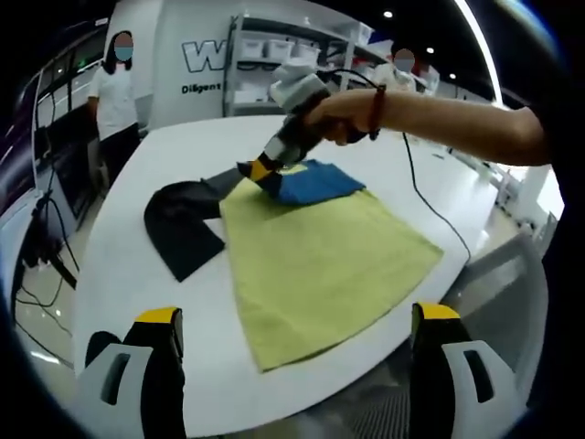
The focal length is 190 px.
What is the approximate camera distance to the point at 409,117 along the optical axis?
7.36 inches

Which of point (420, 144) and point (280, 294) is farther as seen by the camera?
point (420, 144)

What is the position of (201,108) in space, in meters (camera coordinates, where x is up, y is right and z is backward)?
(1.462, -1.257, -2.037)

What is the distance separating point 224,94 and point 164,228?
260.0 centimetres

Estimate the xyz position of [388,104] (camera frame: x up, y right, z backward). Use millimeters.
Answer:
(141, 113, -189)

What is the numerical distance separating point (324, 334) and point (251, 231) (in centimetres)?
18.1

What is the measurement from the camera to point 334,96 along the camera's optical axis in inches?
8.16

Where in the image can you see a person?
[115,91]

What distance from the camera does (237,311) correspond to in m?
0.19

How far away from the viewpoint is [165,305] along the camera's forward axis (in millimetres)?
177

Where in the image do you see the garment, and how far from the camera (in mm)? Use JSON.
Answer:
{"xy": [321, 261], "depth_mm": 266}

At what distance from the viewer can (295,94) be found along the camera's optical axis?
20.8 cm

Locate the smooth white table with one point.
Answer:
(119, 274)

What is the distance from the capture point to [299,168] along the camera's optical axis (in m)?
0.48

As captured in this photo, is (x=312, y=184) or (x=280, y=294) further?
(x=312, y=184)

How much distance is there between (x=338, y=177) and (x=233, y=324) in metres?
0.40

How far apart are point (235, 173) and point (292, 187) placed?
145 mm

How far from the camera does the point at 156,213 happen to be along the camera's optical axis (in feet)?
0.89

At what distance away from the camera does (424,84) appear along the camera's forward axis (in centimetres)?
284.3

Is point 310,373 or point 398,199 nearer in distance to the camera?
point 310,373
